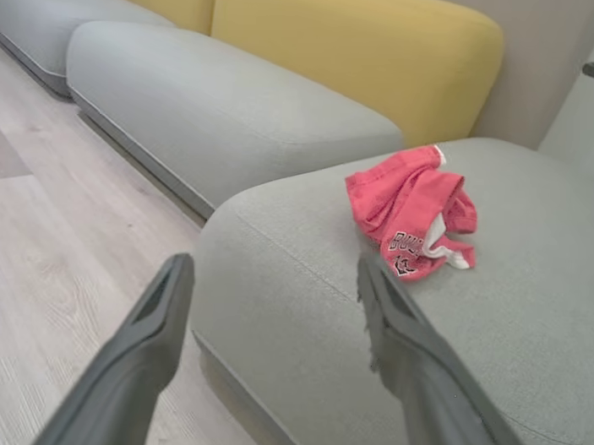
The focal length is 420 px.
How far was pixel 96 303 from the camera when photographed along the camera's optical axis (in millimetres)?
823

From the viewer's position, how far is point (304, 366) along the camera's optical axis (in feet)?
1.674

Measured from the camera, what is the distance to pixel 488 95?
141.3 centimetres

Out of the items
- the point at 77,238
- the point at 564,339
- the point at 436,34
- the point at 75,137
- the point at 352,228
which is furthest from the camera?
the point at 75,137

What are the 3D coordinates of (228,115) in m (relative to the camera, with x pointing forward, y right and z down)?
(0.977, -0.164, -0.256)

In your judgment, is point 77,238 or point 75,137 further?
point 75,137

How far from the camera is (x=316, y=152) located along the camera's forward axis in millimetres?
935

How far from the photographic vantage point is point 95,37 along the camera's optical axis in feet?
4.544

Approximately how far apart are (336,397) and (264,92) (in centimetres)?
83.6

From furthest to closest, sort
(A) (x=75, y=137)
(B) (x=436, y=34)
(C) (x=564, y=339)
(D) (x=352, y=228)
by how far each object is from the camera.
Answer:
1. (A) (x=75, y=137)
2. (B) (x=436, y=34)
3. (D) (x=352, y=228)
4. (C) (x=564, y=339)

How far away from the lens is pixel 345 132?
3.356ft

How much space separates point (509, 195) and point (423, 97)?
55.3 centimetres

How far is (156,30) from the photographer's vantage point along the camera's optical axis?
1.505 m

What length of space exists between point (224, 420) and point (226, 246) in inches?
11.95

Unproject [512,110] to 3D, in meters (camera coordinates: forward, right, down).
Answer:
(1.370, 0.712, -0.373)

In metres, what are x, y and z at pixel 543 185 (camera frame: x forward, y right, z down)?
(0.922, 0.547, -0.083)

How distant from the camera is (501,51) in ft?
4.165

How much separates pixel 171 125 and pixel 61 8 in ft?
3.046

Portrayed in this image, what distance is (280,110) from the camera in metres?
1.009

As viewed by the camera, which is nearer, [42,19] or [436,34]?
[436,34]

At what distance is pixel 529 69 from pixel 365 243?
1132 mm

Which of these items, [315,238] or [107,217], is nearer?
[315,238]

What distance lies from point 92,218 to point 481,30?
1.194m
